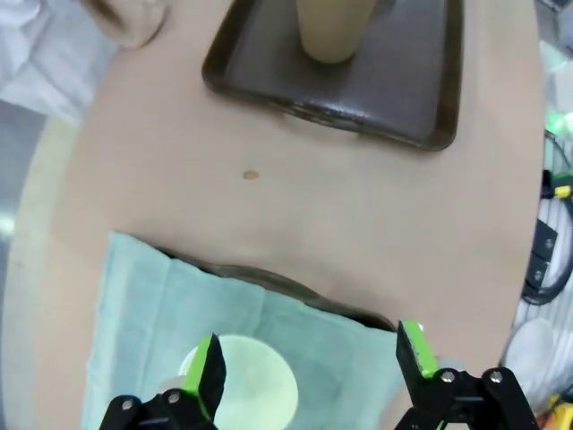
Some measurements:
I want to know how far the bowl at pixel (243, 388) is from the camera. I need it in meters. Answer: 0.274 meters
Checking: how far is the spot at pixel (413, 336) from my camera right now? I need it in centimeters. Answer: 11.2 centimeters
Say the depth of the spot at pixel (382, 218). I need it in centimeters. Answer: 33.6 centimeters
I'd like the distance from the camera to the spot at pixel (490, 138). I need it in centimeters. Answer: 33.9 centimeters
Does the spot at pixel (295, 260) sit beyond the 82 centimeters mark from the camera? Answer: no
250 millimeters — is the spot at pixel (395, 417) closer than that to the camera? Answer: no
